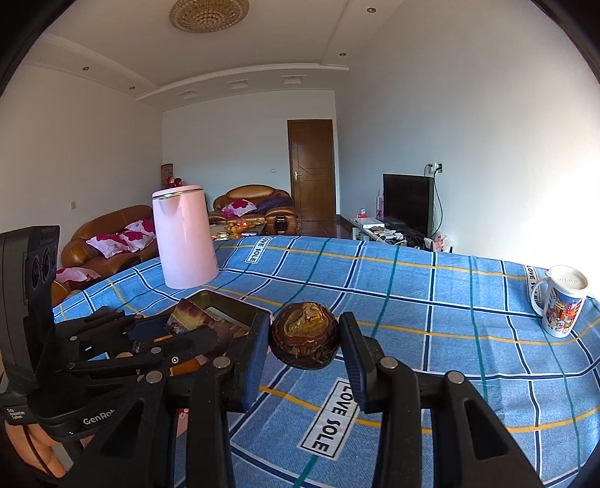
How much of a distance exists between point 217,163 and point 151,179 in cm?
131.3

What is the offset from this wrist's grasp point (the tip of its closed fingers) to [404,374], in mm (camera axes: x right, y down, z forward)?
(35, 5, -60)

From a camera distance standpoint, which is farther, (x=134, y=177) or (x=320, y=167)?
(x=320, y=167)

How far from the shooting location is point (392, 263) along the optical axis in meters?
0.42

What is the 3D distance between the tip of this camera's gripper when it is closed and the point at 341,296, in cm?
27.5

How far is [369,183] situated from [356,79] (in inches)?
64.71

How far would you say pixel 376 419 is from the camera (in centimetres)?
17.3

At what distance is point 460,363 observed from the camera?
0.701ft

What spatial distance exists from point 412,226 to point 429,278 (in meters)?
1.45

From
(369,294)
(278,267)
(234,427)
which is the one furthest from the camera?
(278,267)

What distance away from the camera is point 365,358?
0.08 metres

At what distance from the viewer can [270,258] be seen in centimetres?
51.9

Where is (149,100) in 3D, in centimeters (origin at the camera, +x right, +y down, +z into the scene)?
(-275.7, -284.0, 268.9)

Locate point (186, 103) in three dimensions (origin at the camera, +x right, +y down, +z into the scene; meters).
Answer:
(-2.274, -3.050, 3.336)

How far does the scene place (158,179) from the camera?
3570 millimetres

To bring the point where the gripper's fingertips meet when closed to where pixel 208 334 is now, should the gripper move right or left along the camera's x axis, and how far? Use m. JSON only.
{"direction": "left", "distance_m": 0.065}

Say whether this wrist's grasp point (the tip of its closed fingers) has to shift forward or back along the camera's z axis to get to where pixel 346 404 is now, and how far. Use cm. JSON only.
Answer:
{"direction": "forward", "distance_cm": 6.7}

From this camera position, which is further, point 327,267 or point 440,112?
point 440,112

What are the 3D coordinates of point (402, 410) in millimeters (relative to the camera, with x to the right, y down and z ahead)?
(30, 45, 53)

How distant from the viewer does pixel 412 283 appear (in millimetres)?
378

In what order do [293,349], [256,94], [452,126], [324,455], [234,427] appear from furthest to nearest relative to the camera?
1. [256,94]
2. [452,126]
3. [234,427]
4. [324,455]
5. [293,349]

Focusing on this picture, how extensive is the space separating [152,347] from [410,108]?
7.387 feet

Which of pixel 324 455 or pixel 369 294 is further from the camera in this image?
pixel 369 294

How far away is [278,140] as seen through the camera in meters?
3.94

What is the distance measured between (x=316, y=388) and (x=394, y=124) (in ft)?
8.00

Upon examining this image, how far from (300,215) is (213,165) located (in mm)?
1966

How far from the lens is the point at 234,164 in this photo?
394.4 centimetres
